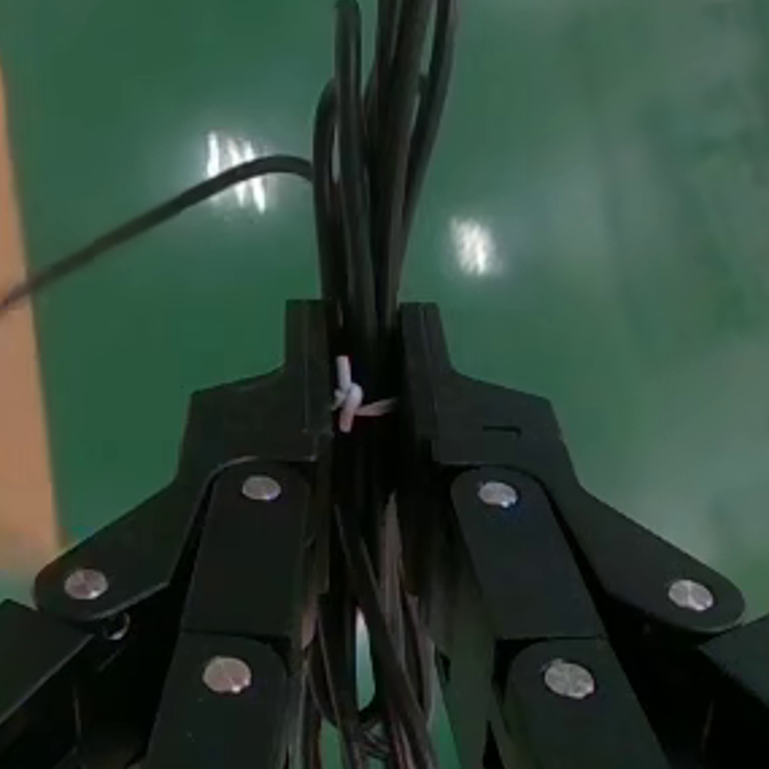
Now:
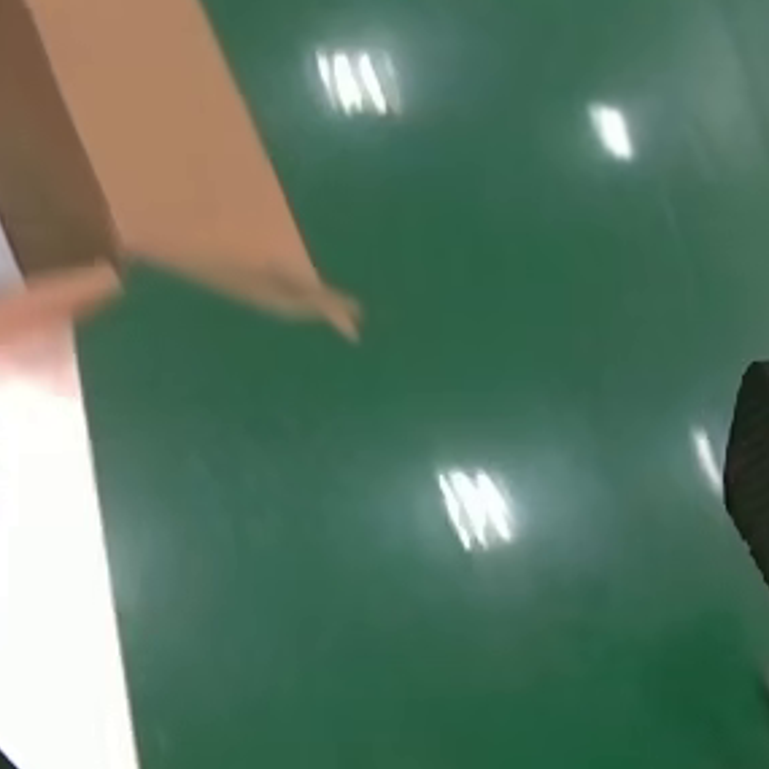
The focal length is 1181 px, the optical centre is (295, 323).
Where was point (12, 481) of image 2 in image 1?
out of view
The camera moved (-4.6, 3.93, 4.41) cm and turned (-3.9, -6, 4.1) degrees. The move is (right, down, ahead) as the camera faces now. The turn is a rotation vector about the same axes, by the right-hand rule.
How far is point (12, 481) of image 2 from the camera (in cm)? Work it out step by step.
Same point in image 1: out of view, so can't triangulate
Depth by eye ≈ 35.5 cm
